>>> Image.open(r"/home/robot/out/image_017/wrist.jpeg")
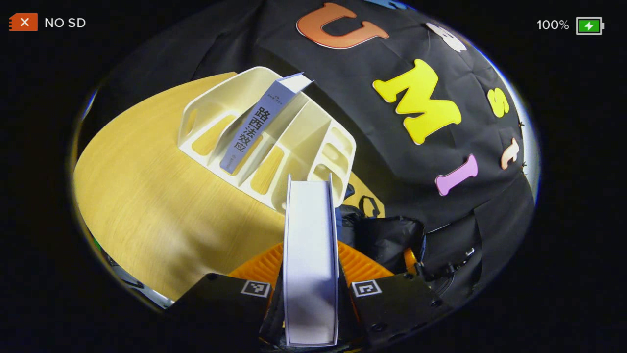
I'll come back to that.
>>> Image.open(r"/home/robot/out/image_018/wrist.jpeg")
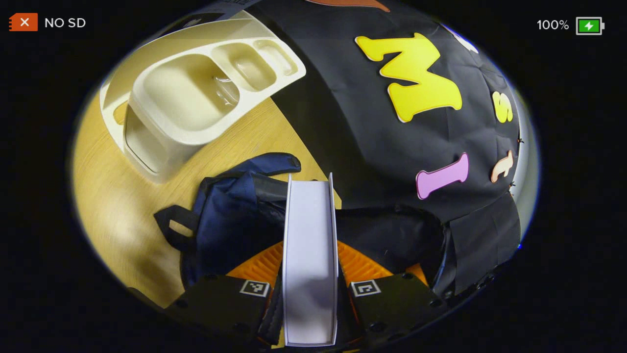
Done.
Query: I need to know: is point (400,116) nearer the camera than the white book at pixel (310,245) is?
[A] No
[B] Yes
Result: A
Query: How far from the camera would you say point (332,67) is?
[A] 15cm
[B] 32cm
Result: B
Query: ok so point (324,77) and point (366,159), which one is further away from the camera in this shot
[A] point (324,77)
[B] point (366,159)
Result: B
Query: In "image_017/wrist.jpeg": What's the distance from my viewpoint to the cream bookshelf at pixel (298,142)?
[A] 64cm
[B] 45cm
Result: B
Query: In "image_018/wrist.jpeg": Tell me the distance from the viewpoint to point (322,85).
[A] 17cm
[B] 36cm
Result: B
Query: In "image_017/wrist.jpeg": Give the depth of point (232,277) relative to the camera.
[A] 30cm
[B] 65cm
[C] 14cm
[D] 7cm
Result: D
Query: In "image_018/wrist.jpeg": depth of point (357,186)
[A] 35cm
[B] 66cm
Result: B
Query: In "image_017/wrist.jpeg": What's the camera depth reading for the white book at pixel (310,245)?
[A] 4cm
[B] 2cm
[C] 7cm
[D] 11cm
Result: D
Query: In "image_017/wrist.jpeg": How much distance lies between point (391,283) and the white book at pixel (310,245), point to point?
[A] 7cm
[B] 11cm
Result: A
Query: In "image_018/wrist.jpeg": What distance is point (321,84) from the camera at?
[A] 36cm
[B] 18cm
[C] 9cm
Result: A
